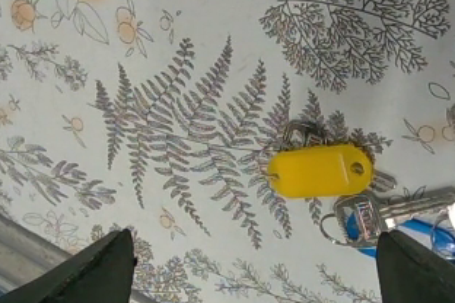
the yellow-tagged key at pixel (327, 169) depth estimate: 0.241 m
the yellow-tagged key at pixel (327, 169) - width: 0.022 m
